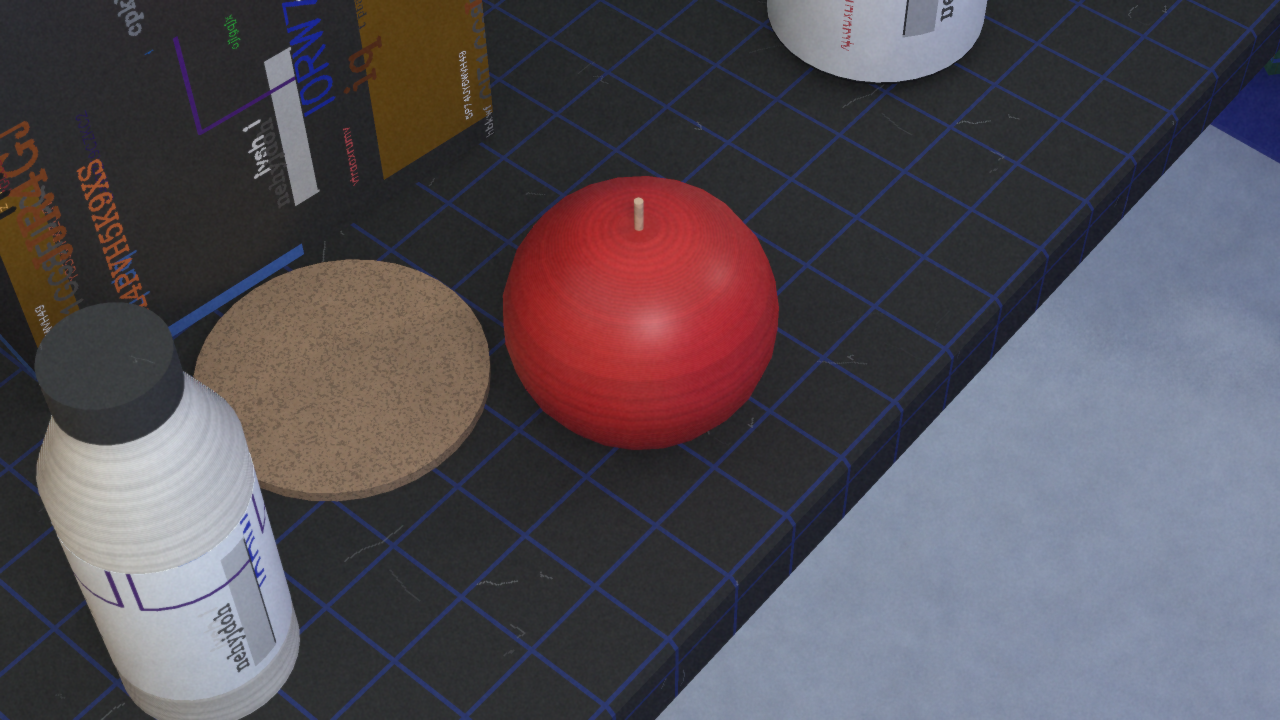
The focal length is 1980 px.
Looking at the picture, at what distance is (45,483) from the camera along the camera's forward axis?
45.2cm

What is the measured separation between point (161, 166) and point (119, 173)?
0.045 feet

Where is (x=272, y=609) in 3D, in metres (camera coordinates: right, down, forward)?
(-0.093, 0.063, 0.501)

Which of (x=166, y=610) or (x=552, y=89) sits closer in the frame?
(x=166, y=610)

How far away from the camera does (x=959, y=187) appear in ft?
2.073

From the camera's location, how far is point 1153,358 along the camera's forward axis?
1715 millimetres

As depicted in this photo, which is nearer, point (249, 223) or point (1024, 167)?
point (249, 223)

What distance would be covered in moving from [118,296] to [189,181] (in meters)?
0.040

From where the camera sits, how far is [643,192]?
53.7cm

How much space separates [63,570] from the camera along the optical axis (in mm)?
546

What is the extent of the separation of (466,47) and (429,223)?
5.7 centimetres

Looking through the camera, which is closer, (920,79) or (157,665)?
(157,665)

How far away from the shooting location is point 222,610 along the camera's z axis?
47.9cm

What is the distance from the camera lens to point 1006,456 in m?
1.652

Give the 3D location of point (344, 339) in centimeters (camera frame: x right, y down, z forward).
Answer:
(-8.8, -0.6, 59.1)

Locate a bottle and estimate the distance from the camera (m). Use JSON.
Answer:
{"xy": [162, 519], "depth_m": 0.446}

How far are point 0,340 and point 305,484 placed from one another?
0.114 meters

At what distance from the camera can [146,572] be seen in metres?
0.457
